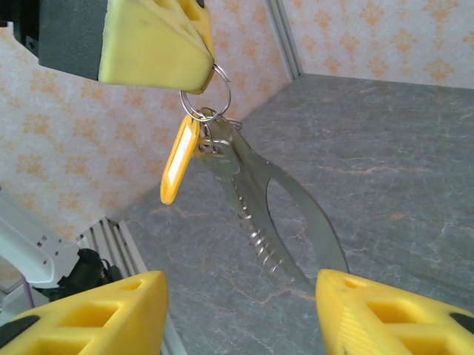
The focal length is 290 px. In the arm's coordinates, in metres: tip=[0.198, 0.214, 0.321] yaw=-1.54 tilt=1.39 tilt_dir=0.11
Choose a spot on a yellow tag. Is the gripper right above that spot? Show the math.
Yellow tag: at (188, 134)
Where the gripper would land: below the picture
Error right in the picture ≈ -0.014 m
Error up in the picture ≈ 0.060 m
Picture right, in the arm's axes = (cos(yaw), sin(yaw)) = (cos(-1.54), sin(-1.54)) = (0.031, -1.000)
Picture up, in the arm's axes = (-sin(yaw), cos(yaw)) = (1.000, 0.031)
Move = error right * picture right + error up * picture up = -0.014 * (0.031, -1.000) + 0.060 * (1.000, 0.031) = (0.060, 0.016) m
New position = tip + move = (0.198, 0.214) + (0.060, 0.016) = (0.258, 0.230) m
Length of the move = sqrt(0.060^2 + 0.016^2) = 0.062 m
Lined up (within 0.02 m)? 0.062 >= 0.02, so no
